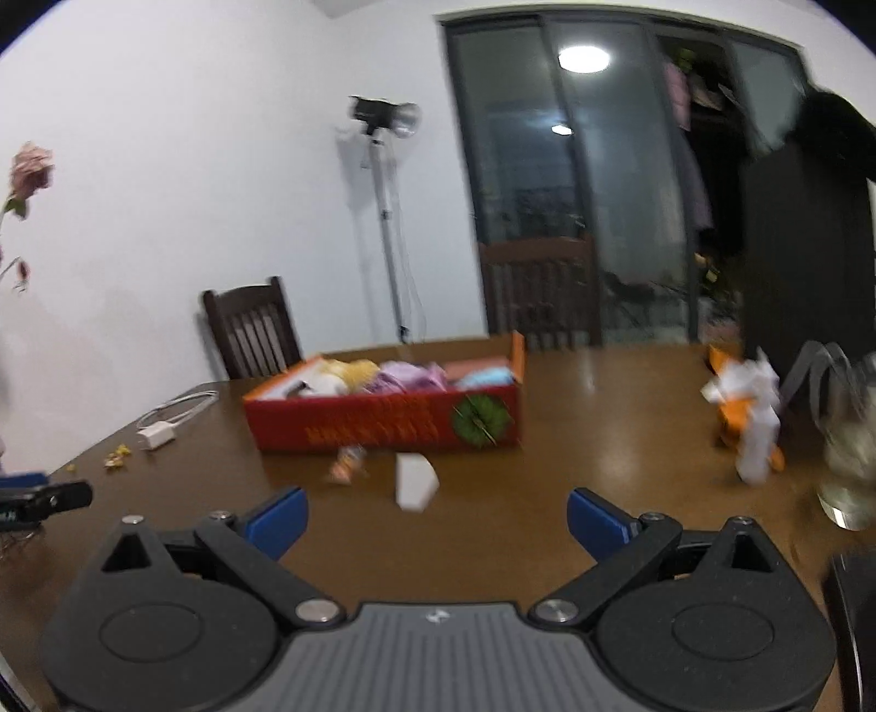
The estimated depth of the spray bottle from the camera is 255 millimeters.
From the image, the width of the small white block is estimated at 36 millimeters.
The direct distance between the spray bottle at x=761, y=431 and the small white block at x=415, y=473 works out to 297 millimeters.
